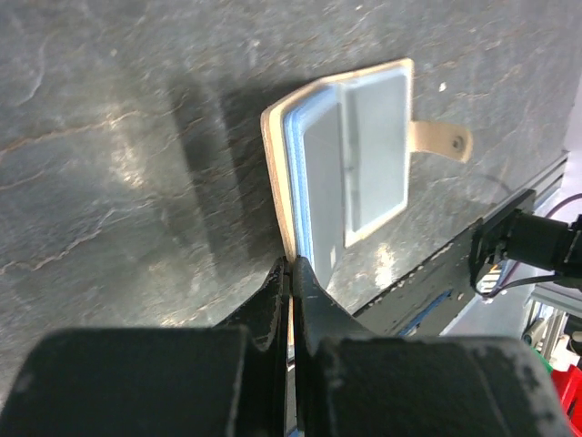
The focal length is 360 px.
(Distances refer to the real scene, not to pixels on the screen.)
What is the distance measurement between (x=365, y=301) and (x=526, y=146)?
344mm

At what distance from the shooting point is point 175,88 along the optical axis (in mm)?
131

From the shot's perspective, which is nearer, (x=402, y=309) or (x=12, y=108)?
(x=12, y=108)

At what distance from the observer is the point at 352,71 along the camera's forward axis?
0.632 ft

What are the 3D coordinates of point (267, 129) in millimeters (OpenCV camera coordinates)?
(-10, -30, 120)

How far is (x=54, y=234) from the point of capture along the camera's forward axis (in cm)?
11.7

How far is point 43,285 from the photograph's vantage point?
11.9 cm

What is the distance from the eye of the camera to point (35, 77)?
103 mm

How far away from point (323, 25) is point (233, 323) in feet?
0.493

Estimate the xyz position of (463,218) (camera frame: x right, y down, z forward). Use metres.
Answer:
(0.173, -0.002, 0.368)

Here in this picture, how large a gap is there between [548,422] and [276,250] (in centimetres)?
16.6

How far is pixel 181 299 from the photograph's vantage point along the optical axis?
158 mm

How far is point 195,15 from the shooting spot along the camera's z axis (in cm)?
12.9

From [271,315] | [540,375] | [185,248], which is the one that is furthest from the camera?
[185,248]

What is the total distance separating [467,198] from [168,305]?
31.7 centimetres

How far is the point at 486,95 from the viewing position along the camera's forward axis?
324 mm

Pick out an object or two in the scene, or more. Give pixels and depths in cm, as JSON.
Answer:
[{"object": "card holder", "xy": [350, 164], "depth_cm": 19.1}]

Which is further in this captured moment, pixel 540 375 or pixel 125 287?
pixel 125 287
